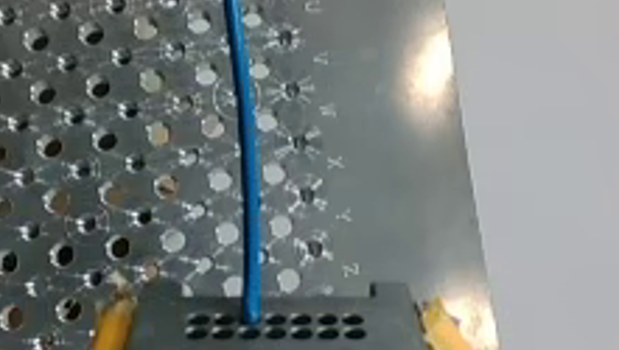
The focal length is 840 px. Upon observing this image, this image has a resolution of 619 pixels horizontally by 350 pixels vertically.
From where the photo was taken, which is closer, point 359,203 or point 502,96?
point 359,203

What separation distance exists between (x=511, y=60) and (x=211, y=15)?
0.119 m

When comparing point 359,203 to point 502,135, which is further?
point 502,135

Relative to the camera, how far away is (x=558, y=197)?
33.6 centimetres

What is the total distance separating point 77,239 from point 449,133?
0.466 feet

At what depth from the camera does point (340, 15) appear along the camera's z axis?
1.051 ft

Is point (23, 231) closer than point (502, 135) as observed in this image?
Yes

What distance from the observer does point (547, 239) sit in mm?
334

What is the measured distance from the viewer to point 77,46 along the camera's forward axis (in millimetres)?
307

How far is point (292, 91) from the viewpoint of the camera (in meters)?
0.314

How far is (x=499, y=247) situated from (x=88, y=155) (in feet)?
0.527

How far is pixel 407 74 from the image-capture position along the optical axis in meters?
0.320

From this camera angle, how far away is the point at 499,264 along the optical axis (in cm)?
33.0

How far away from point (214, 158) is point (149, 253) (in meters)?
0.042

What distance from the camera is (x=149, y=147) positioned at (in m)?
0.305

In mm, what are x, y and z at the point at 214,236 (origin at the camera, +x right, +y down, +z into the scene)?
(-34, 22, 303)

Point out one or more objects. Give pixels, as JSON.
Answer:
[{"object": "cable", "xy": [239, 96]}]

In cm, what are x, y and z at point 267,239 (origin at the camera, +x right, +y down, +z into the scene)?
(-1.5, 2.3, 30.5)
